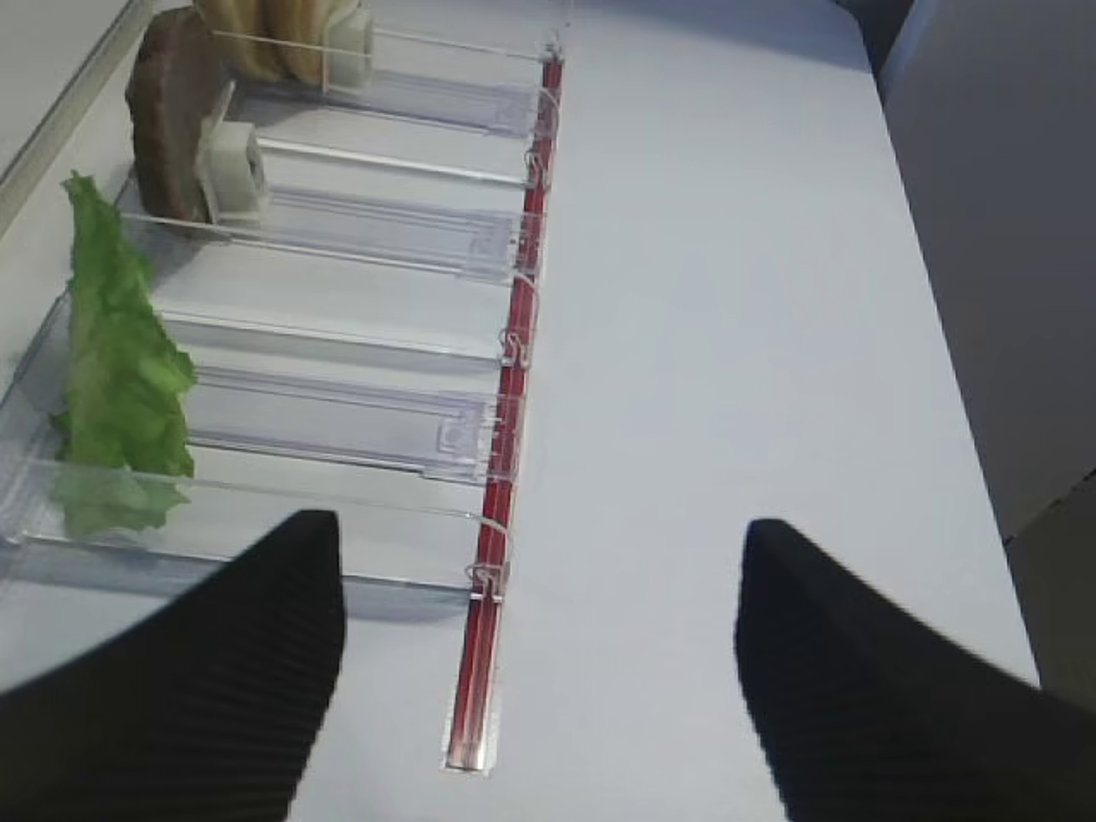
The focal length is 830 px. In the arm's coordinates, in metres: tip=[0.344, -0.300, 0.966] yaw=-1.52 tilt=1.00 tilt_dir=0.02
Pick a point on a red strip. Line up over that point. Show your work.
Red strip: at (473, 685)
Going straight down, the gripper lands at: (520, 784)
Gap right in the image ~ -0.016 m
Gap up in the image ~ 0.029 m
Image right, in the arm's axes = (cos(yaw), sin(yaw)) = (cos(-1.52), sin(-1.52)) = (0.051, -0.999)
Image up, in the arm's axes = (-sin(yaw), cos(yaw)) = (0.999, 0.051)
Move = gap right * image right + gap up * image up = -0.016 * (0.051, -0.999) + 0.029 * (0.999, 0.051) = (0.028, 0.017) m
Target = tip + move = (0.344, -0.300) + (0.028, 0.017) = (0.372, -0.283) m
Distance to move = sqrt(0.028**2 + 0.017**2) = 0.033 m
Already lined up (within 0.02 m)? 0.033 >= 0.02, so no
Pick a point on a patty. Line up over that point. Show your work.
Patty: at (173, 112)
Going straight down, the gripper lands at: (520, 784)
Gap right in the image ~ -0.135 m
Gap up in the image ~ 0.213 m
Image right, in the arm's axes = (cos(yaw), sin(yaw)) = (cos(-1.52), sin(-1.52)) = (0.051, -0.999)
Image up, in the arm's axes = (-sin(yaw), cos(yaw)) = (0.999, 0.051)
Move = gap right * image right + gap up * image up = -0.135 * (0.051, -0.999) + 0.213 * (0.999, 0.051) = (0.206, 0.146) m
Target = tip + move = (0.344, -0.300) + (0.206, 0.146) = (0.550, -0.154) m
Distance to move = sqrt(0.206**2 + 0.146**2) = 0.252 m
Already lined up (within 0.02 m)? 0.252 >= 0.02, so no
